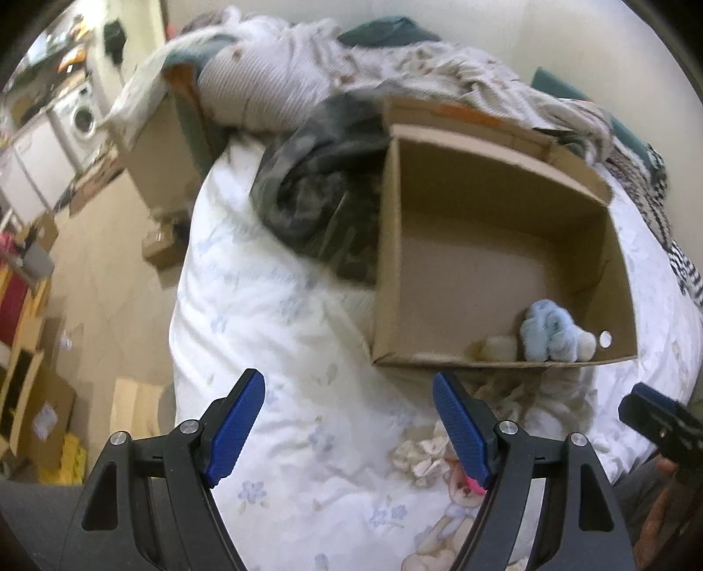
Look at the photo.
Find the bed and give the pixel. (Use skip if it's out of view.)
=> x=281, y=308
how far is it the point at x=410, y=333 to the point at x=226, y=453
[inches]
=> 8.2
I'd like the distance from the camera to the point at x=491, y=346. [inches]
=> 9.3
